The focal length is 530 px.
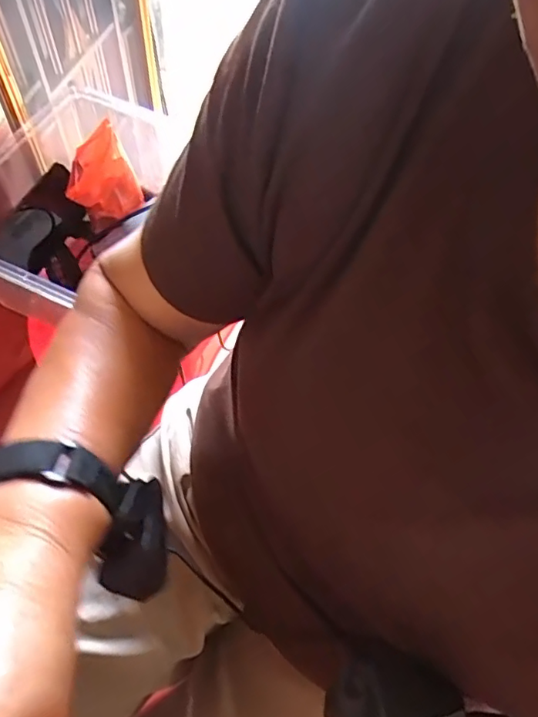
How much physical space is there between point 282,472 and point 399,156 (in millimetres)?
182

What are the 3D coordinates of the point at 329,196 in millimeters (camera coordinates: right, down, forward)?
(24, -66, 212)

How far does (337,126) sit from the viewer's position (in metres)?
0.202

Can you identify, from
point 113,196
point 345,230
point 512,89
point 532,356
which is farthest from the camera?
point 113,196

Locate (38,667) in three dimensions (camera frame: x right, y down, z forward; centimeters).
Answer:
(-8.4, 11.2, 19.1)

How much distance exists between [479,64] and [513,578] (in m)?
0.190

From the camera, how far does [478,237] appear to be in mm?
185

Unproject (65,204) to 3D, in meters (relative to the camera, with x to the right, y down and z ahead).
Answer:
(-0.308, -0.232, 0.794)

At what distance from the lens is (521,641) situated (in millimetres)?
214

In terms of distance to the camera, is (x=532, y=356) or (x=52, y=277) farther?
(x=52, y=277)

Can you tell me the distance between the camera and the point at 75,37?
768 millimetres

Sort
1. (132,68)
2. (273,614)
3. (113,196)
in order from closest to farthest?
(273,614)
(113,196)
(132,68)

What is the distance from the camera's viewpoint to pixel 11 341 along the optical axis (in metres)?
1.029

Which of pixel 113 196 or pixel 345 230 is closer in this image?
pixel 345 230

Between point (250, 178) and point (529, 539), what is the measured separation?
18.7 cm

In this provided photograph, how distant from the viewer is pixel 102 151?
2.269 ft

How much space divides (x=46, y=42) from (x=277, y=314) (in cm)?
69.7

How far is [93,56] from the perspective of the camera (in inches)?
31.11

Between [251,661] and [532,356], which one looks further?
[251,661]

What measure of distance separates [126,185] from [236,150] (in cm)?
55.7

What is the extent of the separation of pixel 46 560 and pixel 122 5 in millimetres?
904

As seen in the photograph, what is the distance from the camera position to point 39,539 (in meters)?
0.231

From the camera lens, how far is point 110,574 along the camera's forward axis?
0.883 ft
